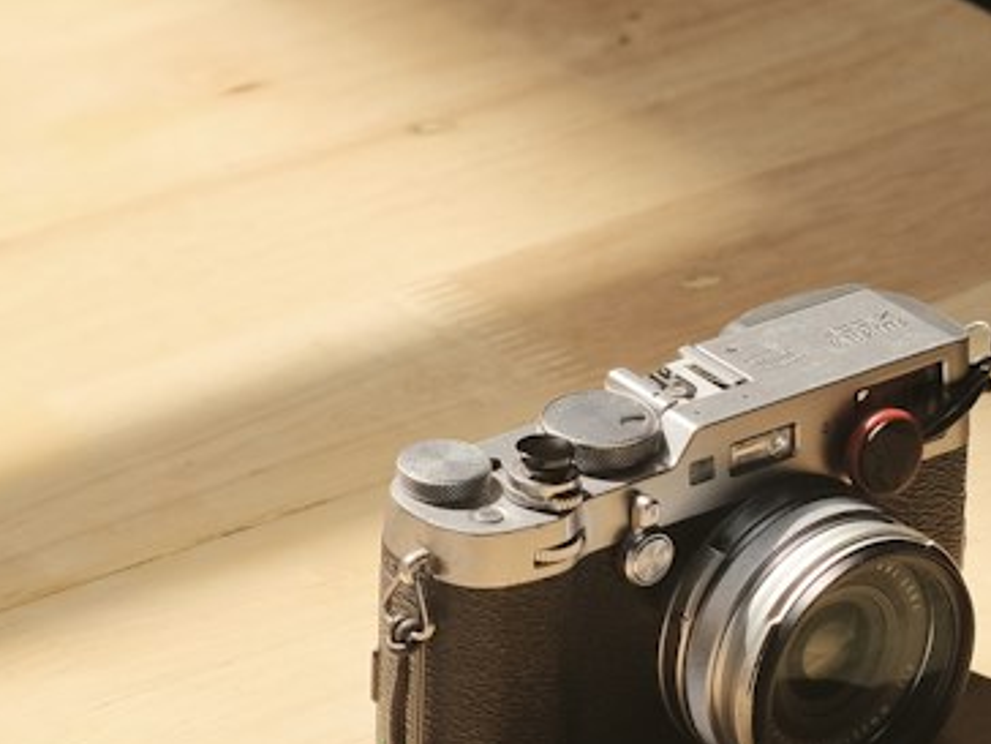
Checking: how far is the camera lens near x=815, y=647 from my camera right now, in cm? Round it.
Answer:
132 cm
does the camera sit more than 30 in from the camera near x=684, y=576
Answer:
yes
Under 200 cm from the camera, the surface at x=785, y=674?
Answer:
yes
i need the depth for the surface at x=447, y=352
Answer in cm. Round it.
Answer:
149 cm
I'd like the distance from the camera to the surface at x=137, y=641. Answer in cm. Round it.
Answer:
139 cm
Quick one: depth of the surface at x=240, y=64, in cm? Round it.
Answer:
161 cm
